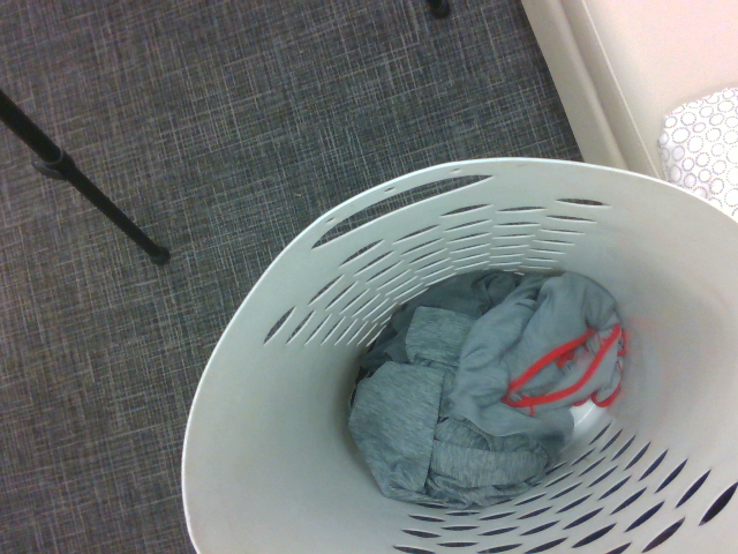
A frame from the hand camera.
The distance between the lens and the point at (x=60, y=109) is 121.6 cm.
The distance between the lens and the point at (x=166, y=402) is 112.7 cm.
The distance between the lens and the point at (x=475, y=59) is 109.1 cm.
The distance between the lens and the point at (x=84, y=231) is 117.3 cm.
The distance between the lens and the point at (x=536, y=91) is 107.1 cm.
The distance between the lens and the point at (x=421, y=142) is 110.0 cm.
Relative to the camera, the point at (x=353, y=164) sits at a depth of 111.5 cm.
